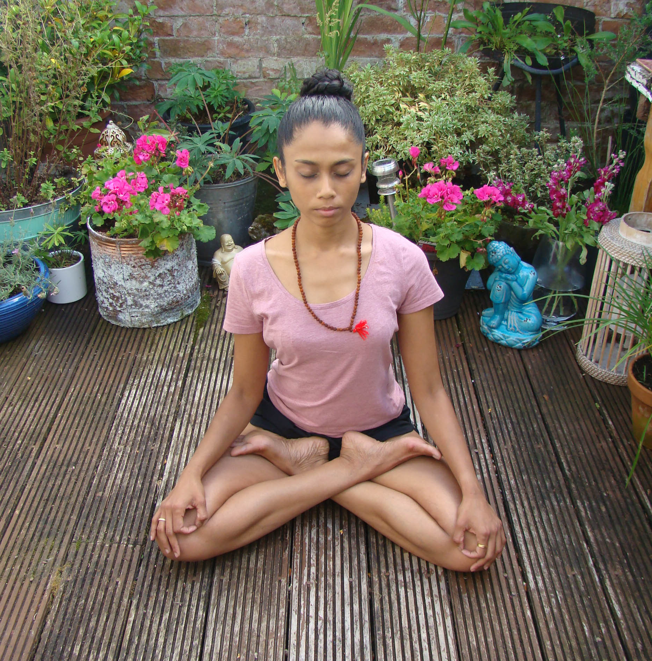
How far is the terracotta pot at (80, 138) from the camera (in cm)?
316.2
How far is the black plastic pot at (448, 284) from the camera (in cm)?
272.3
